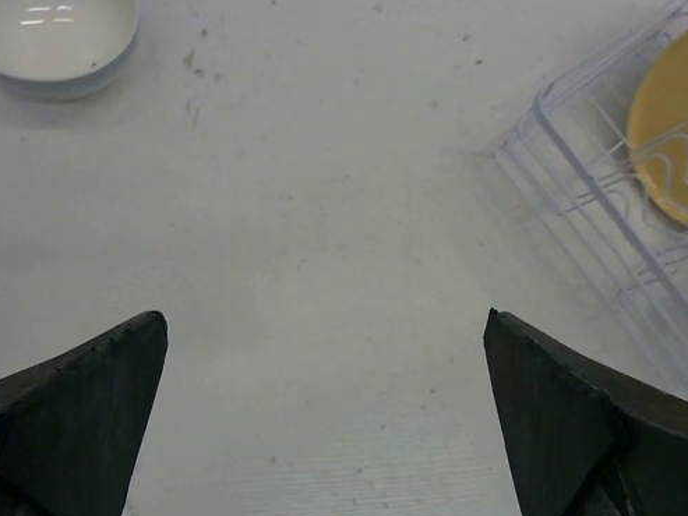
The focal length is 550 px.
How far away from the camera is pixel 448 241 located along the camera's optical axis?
46.7 cm

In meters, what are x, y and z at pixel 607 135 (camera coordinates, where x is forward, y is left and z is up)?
(0.539, -0.264, 0.122)

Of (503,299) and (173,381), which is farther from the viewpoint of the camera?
(503,299)

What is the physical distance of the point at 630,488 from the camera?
7.3 centimetres

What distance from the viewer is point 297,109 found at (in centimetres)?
46.0

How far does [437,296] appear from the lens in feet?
1.485

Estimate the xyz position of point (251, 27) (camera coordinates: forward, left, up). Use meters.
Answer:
(0.468, 0.079, 0.199)

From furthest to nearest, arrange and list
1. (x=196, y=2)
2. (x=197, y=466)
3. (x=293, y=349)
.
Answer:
(x=196, y=2), (x=293, y=349), (x=197, y=466)

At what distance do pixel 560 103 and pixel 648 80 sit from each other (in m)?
0.080

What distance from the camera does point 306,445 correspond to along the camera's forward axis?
0.400m

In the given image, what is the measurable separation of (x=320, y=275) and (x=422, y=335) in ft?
0.316

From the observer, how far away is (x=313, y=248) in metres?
0.436

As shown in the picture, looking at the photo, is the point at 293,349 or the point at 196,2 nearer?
the point at 293,349

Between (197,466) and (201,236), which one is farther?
(201,236)

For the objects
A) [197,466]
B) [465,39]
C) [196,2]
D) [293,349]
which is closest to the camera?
[197,466]

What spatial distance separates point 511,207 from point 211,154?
26.6 centimetres

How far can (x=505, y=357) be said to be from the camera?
0.424ft

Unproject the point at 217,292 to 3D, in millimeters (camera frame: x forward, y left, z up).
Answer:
(410, 95, -26)

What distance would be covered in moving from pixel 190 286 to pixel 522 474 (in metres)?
0.326

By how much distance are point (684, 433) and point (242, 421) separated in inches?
14.14

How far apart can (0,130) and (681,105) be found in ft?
1.824

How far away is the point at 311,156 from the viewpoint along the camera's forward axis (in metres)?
0.453

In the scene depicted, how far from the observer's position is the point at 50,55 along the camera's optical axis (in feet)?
1.364
